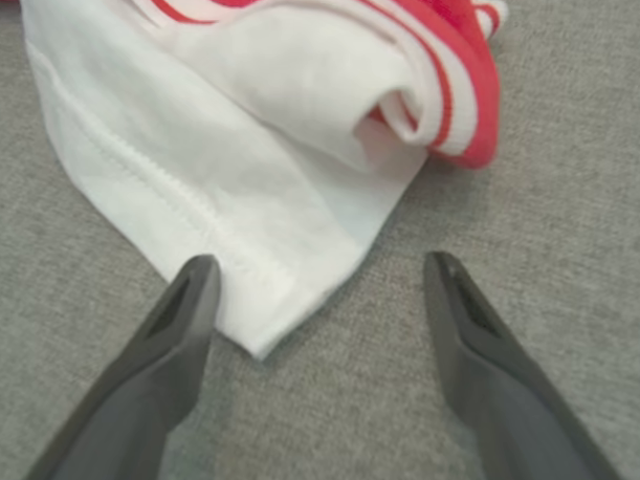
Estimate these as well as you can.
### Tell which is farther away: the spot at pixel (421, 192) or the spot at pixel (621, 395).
The spot at pixel (421, 192)

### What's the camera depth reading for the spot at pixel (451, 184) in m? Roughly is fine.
0.11 metres

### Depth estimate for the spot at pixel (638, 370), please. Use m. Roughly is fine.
0.09 metres

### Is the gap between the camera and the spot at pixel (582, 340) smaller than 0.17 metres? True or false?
True

